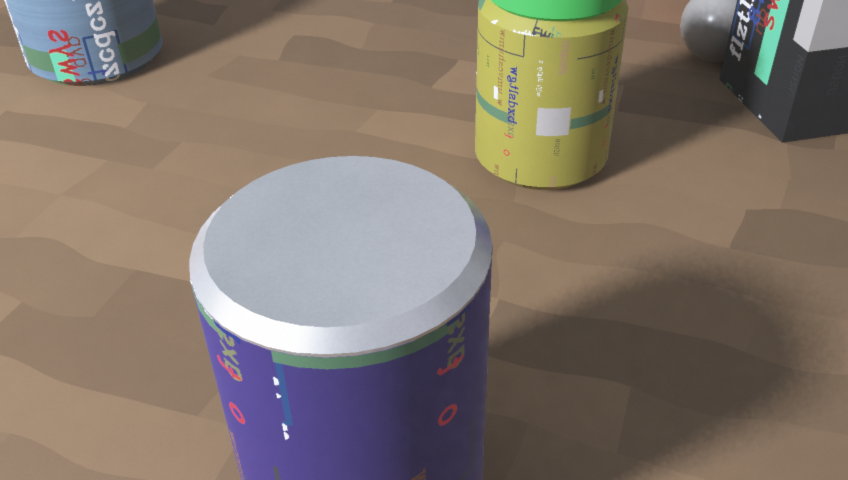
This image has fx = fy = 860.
### If I'm looking through this camera, how far away is the ball at pixel 707,27?
[A] 0.269 m
[B] 1.495 m
[C] 0.477 m
[D] 0.844 m
C

### depth from camera for the can at pixel 348,322
[A] 0.090 m
[B] 0.184 m
B

### Let me know whether the spot at 371,445 is farther from the camera than 0.3 m.
[A] Yes
[B] No
B

### Give me the range from the camera to the spot at 506,428.
[A] 0.205 m
[B] 0.433 m
[C] 0.298 m
[D] 0.141 m
C

### The spot at 527,397 and the spot at 767,181: how much farther off is the second one?
[A] 0.216 m
[B] 0.100 m
B

### How much distance separates the camera from the spot at 511,89?
[A] 0.373 m
[B] 0.091 m
[C] 0.045 m
[D] 0.184 m
A

### Find the depth of the spot at 102,90.
[A] 0.194 m
[B] 0.490 m
[C] 0.122 m
[D] 0.308 m
B

### How far does the camera sit from the spot at 495,145?
[A] 0.641 m
[B] 1.036 m
[C] 0.246 m
[D] 0.397 m
D

